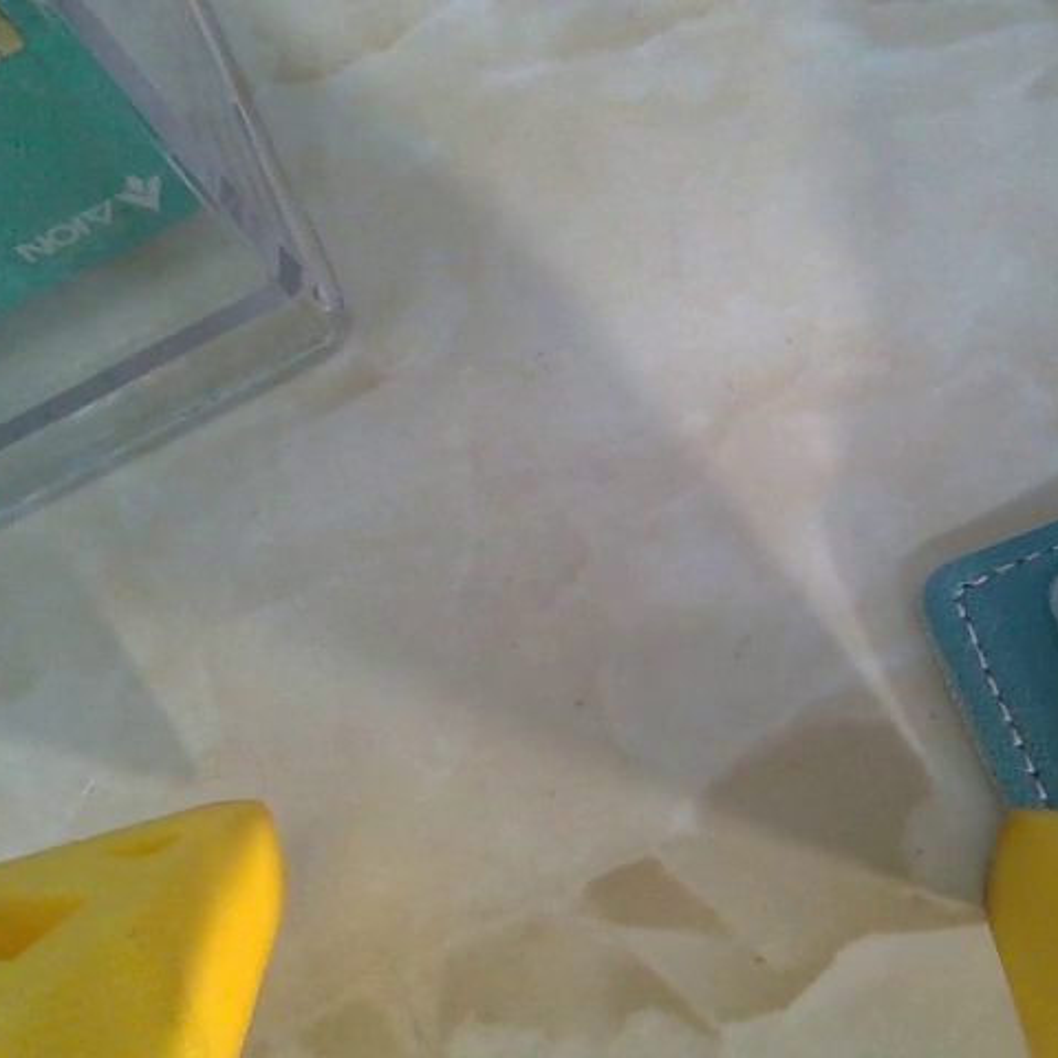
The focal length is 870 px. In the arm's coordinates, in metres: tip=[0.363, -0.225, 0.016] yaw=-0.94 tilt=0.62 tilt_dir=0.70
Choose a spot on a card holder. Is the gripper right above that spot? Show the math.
Card holder: pixel (1019, 662)
Where the gripper would land: (637, 846)
Offset right in the picture: about 0.040 m
Offset up in the picture: about 0.021 m
Picture right, in the arm's axes = (cos(yaw), sin(yaw)) = (cos(-0.94), sin(-0.94)) = (0.590, -0.808)
Picture up, in the arm's axes = (-sin(yaw), cos(yaw)) = (0.808, 0.590)
Move = offset right * picture right + offset up * picture up = 0.040 * (0.590, -0.808) + 0.021 * (0.808, 0.590) = (0.041, -0.020) m
Goal = tip + move = (0.363, -0.225) + (0.041, -0.020) = (0.404, -0.245) m
Length of the move = sqrt(0.041^2 + (-0.020)^2) = 0.046 m
Lined up (within 0.02 m)? 0.046 >= 0.02, so no
